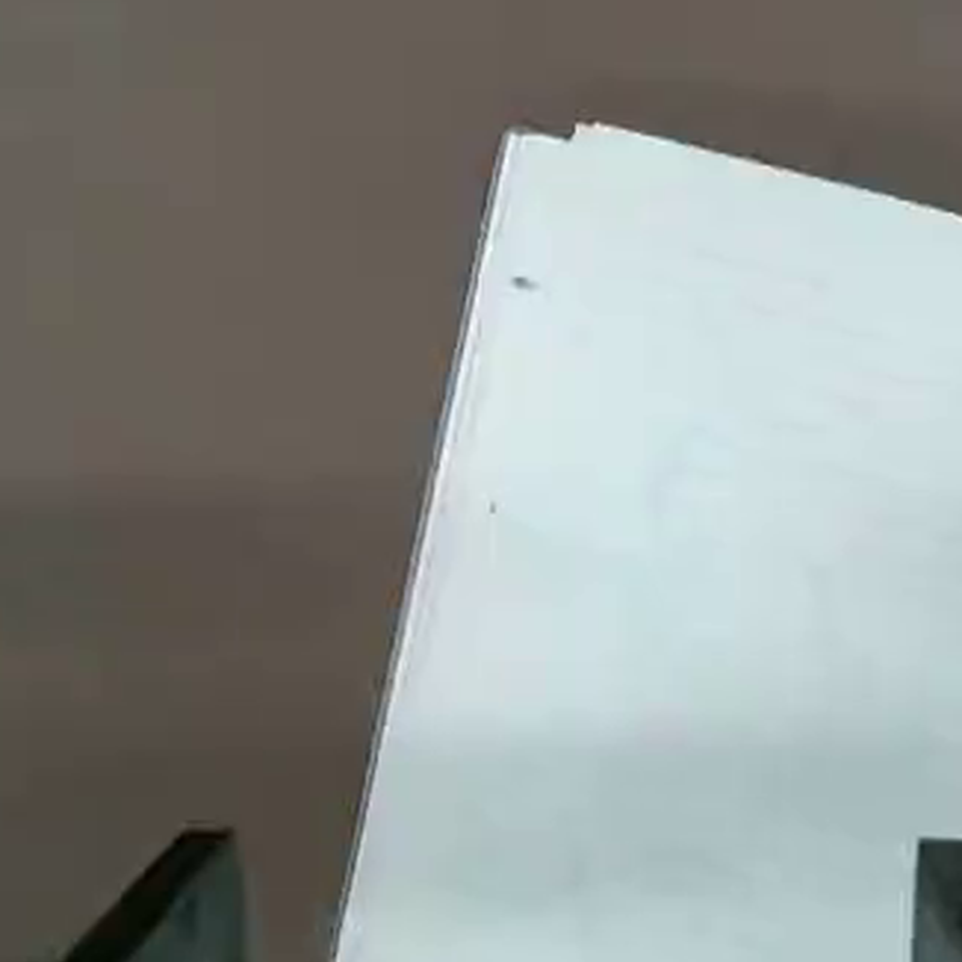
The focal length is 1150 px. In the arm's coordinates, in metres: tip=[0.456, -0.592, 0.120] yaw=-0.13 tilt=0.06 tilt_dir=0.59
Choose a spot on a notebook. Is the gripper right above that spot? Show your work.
Notebook: pixel (866, 523)
Going straight down, the gripper lands at: (596, 652)
Gap right in the image: about 0.064 m
Gap up in the image: about 0.030 m
Image right, in the arm's axes = (cos(yaw), sin(yaw)) = (cos(-0.13), sin(-0.13)) = (0.992, -0.130)
Image up, in the arm's axes = (-sin(yaw), cos(yaw)) = (0.130, 0.992)
Move = gap right * image right + gap up * image up = 0.064 * (0.992, -0.130) + 0.030 * (0.130, 0.992) = (0.067, 0.021) m
New position = tip + move = (0.456, -0.592) + (0.067, 0.021) = (0.523, -0.571) m
Length of the move = sqrt(0.067^2 + 0.021^2) = 0.070 m
Lined up (within 0.02 m)? 0.070 >= 0.02, so no
